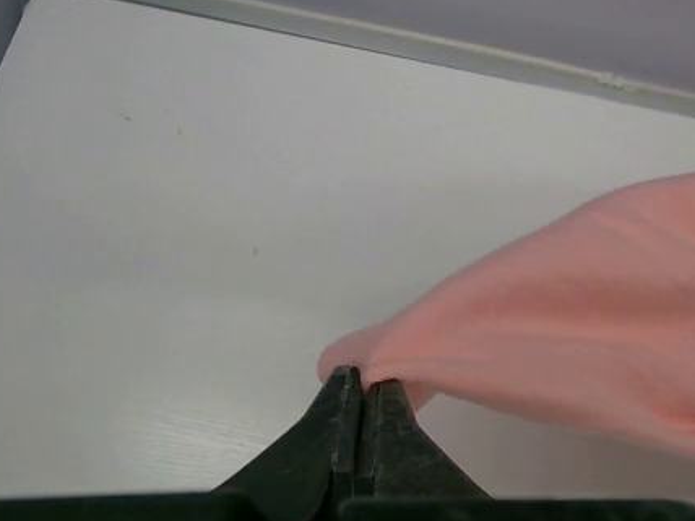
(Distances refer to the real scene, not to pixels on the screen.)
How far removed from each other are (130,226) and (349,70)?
0.863ft

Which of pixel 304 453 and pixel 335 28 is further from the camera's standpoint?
pixel 335 28

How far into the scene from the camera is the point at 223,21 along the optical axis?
67.6cm

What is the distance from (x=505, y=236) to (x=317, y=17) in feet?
1.00

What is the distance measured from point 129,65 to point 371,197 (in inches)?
10.68

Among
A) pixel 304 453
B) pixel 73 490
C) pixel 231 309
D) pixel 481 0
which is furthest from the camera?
pixel 481 0

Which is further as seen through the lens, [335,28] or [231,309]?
[335,28]

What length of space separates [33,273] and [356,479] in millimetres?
546

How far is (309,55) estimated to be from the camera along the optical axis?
0.66 meters

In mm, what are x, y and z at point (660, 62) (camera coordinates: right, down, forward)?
(320, -203, 642)

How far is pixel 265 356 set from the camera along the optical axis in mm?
535

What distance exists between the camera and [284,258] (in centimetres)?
57.1

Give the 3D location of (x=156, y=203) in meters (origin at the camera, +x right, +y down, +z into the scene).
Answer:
(-0.170, -0.050, 0.589)

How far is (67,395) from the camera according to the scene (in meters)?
0.52

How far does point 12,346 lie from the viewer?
533mm

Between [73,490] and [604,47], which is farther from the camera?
[604,47]

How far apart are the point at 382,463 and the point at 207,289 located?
48.6 cm

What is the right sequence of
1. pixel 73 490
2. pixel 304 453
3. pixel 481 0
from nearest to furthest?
pixel 304 453, pixel 73 490, pixel 481 0

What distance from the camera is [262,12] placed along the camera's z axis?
0.69 meters

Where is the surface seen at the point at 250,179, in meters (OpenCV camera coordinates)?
(-0.088, -0.074, 0.602)

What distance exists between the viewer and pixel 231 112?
0.63 metres

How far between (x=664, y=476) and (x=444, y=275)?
25.5 centimetres

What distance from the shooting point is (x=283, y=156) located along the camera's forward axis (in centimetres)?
61.3
